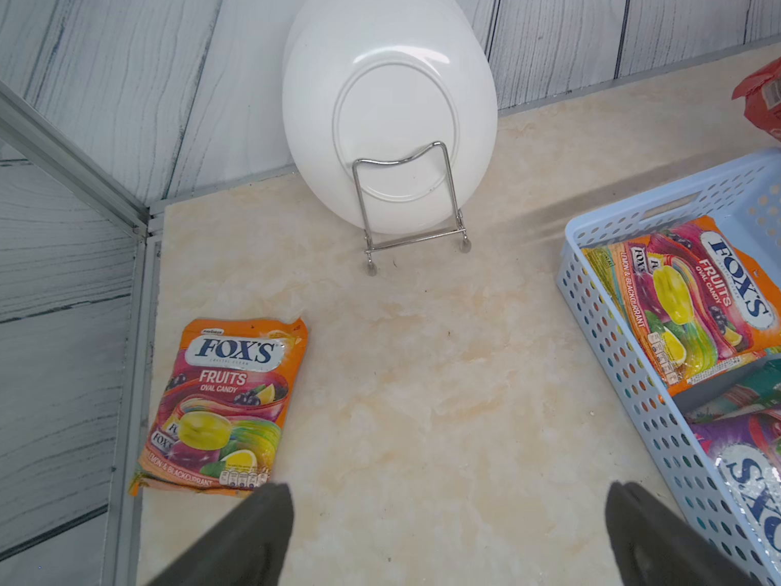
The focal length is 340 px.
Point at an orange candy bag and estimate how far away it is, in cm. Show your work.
Location: (217, 429)
Opposite edges: (164, 392), (282, 425)
Size in pixels = √((282 − 164)² + (425 − 392)²) = 123 px
True size ≈ 11.8 cm
Depth = focal length × true size ÷ size in pixels = 340 × 11.8 ÷ 123 = 32.6 cm
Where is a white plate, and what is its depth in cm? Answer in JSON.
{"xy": [387, 73], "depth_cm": 27.9}
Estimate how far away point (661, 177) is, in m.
0.436
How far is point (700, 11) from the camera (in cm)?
48.2
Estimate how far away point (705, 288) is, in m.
0.301
